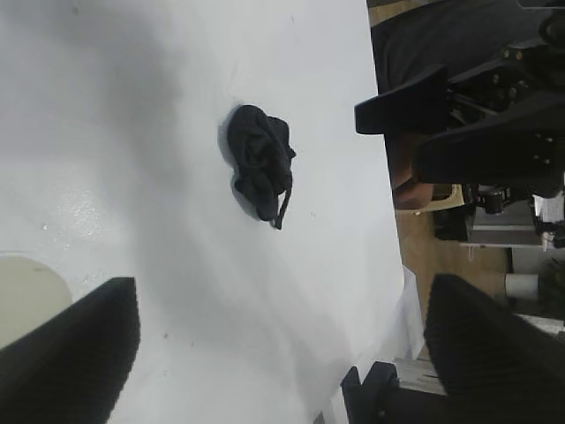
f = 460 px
(1) Point (267, 196) vs point (503, 267): is the first one farther from the camera? Format: JSON
Solution: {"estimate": false}
(2) Taking 30 in as the threshold, is point (214, 69) beyond it from the camera? Format: JSON
Solution: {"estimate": false}
(3) Compare point (214, 84) with point (386, 215): which one is closer to the camera? Format: JSON
Solution: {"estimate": "point (214, 84)"}
